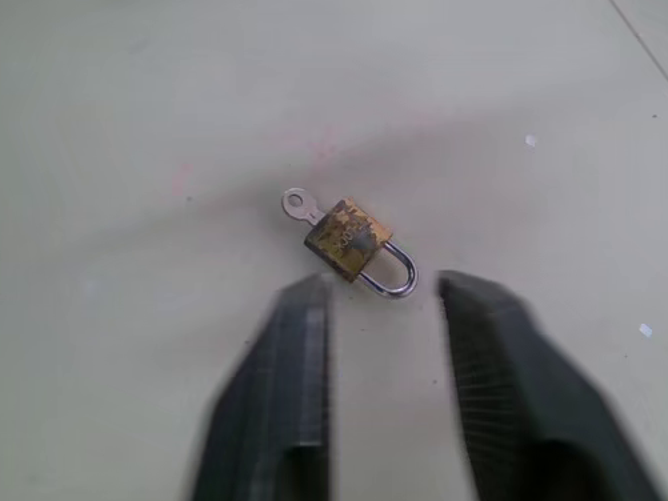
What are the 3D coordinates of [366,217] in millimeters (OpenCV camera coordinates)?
(11, -11, 185)

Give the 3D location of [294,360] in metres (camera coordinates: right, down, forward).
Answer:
(-0.005, 0.015, 0.070)

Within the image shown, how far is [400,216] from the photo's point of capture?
0.200 m

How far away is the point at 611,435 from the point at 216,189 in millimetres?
159

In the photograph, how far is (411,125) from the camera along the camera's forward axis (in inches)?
8.71

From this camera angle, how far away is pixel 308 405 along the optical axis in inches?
2.52

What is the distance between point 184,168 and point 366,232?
0.234 ft

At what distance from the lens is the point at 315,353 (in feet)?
0.236

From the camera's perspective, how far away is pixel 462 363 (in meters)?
0.085

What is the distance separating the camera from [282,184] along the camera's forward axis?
0.199m

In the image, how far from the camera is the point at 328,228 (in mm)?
183

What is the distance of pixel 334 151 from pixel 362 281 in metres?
0.058

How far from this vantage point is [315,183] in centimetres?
20.2

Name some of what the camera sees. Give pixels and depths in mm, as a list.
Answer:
- padlock (351,235): 182 mm

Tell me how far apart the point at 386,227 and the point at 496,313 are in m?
0.123
